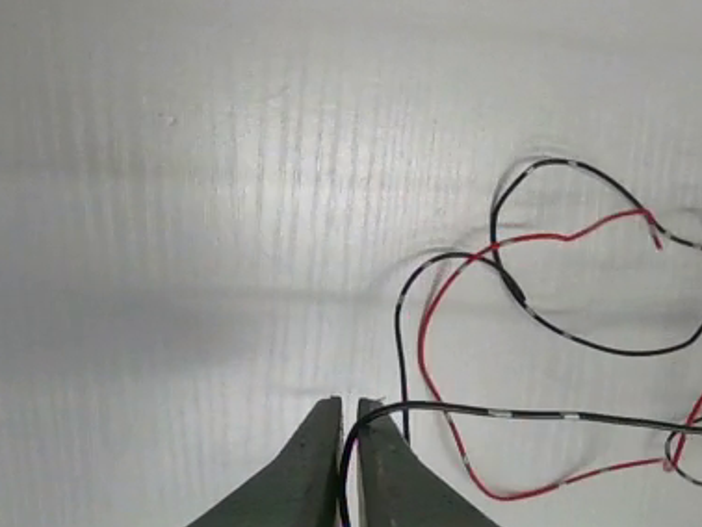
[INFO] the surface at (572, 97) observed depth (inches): 8.4
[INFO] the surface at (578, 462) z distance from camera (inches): 9.3
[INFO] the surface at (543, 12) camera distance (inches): 8.1
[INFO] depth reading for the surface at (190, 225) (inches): 7.4
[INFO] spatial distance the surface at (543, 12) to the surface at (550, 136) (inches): 1.3
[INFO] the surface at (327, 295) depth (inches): 7.9
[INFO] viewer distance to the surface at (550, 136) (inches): 8.4
